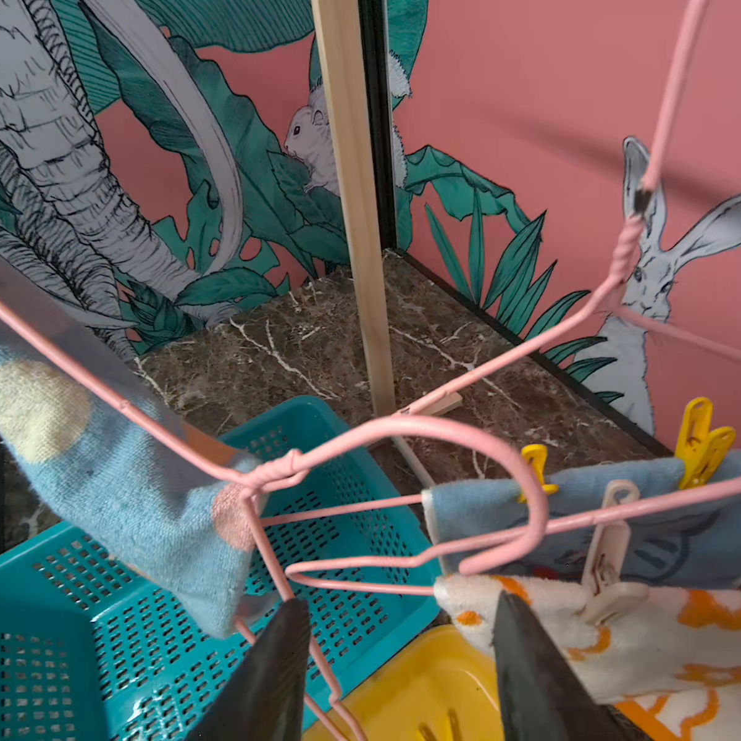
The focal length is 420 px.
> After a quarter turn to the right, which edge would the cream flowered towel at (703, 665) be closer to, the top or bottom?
bottom
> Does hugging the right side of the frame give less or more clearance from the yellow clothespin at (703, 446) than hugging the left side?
less
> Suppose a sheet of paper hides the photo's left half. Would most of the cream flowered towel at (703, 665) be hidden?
no
